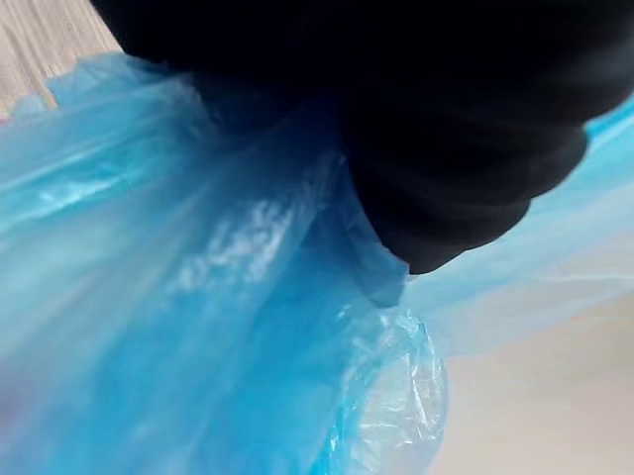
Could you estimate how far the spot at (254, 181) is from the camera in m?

0.130 m

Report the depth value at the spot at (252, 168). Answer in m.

0.127 m

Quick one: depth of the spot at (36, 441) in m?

0.151 m

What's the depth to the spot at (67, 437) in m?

0.157 m

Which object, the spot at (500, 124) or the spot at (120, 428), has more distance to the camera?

the spot at (120, 428)

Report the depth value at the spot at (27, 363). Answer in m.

0.167 m

